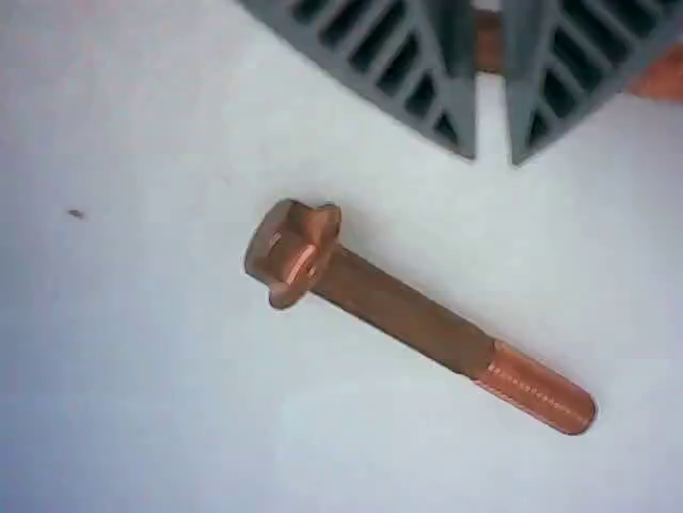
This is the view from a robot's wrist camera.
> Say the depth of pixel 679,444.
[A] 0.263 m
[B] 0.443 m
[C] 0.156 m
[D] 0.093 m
C
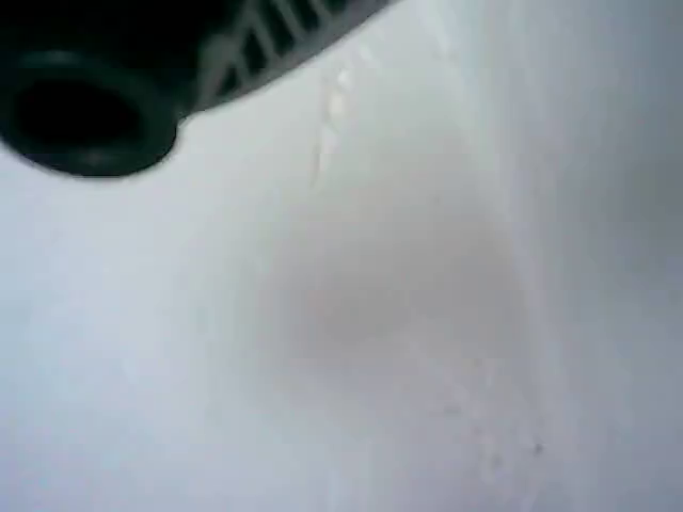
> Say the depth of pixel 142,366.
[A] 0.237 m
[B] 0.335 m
A
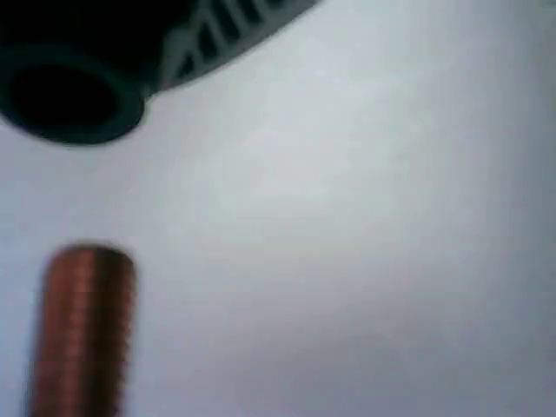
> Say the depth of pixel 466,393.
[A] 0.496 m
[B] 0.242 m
B
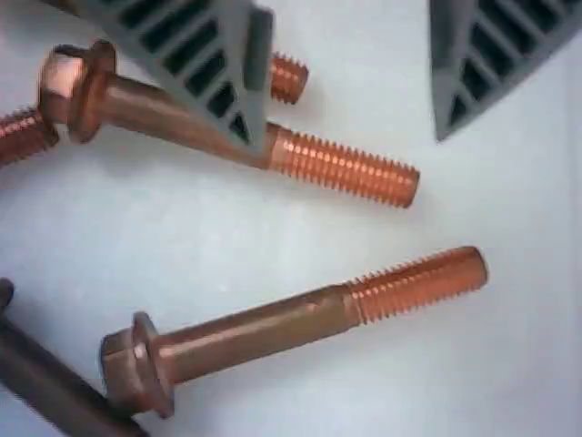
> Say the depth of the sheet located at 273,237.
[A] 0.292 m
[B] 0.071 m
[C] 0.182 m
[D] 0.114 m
C
